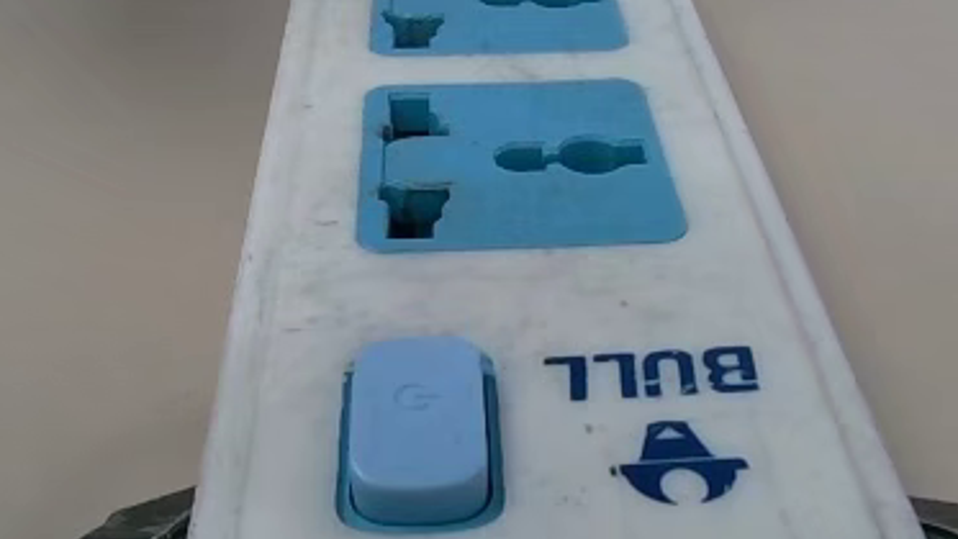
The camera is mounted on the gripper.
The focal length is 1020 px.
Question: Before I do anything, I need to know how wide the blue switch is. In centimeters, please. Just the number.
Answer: 1.0

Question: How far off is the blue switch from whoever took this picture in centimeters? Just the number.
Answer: 7.5

